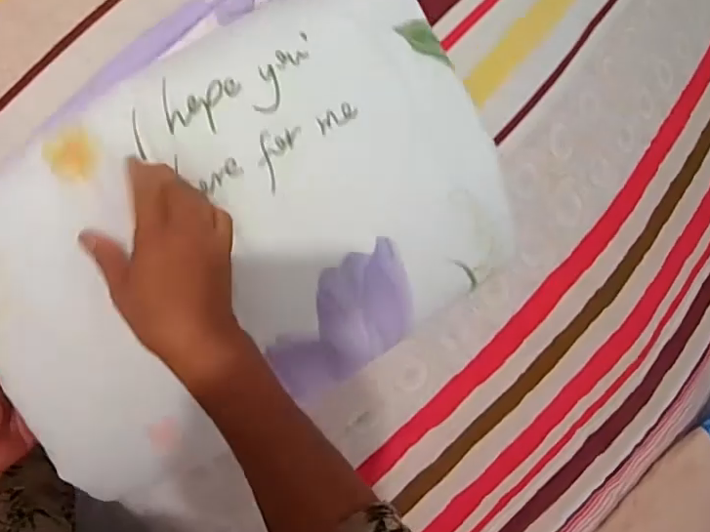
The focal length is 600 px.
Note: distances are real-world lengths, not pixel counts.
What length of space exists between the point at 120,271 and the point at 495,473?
24.67 inches

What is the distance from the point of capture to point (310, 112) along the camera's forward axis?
476mm

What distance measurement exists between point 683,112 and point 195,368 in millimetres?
810

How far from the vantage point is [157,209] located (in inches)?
16.16

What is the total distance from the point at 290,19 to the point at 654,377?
2.603ft

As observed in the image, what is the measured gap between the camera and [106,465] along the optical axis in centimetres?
49.3

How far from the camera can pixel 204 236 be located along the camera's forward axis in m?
0.420

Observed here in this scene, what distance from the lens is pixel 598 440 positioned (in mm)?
862

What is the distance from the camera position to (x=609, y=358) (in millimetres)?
830

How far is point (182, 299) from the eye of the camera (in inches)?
15.28

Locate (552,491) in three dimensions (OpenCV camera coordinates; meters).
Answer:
(0.326, 0.341, 0.853)

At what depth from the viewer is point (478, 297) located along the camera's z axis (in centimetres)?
72.9

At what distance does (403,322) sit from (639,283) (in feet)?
1.540

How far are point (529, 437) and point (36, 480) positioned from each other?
67.2 cm

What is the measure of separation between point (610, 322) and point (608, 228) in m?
0.132

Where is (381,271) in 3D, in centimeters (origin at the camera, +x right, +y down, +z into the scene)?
(2.3, 0.5, 52.5)

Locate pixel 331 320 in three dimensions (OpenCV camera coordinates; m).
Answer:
(-0.019, 0.047, 0.519)

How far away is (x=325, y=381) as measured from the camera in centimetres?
56.2
